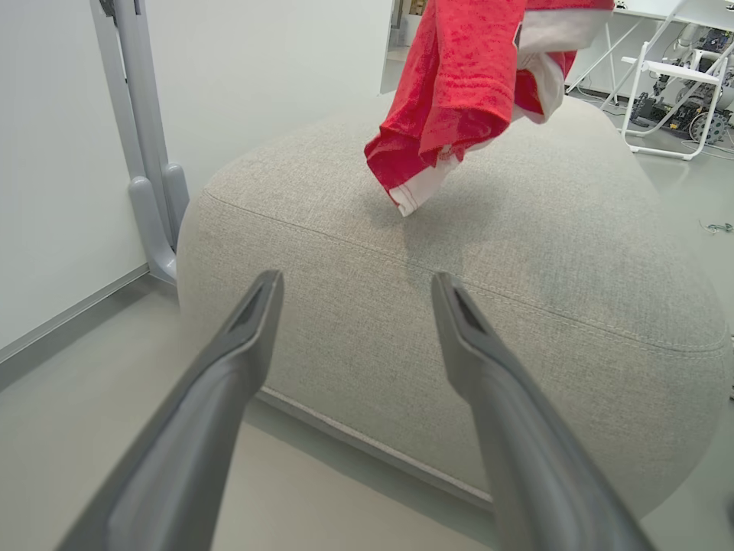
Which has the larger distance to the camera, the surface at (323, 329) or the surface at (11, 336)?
the surface at (11, 336)
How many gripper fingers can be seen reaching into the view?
Two fingers
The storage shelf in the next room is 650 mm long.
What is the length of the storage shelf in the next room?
The storage shelf is 650 mm long.
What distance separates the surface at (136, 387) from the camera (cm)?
54.2 centimetres
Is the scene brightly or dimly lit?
The scene is brightly lit.
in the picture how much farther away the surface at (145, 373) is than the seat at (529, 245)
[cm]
24.0 centimetres
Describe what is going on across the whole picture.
A gripper points toward a large, rounded, light grey upholstered piece with a red and white cloth hanging above it. Pale panels and a grey metal support stand on the left, on a smooth light floor. A white folding chair or step and some machinery with wheels are in the background at the upper right.
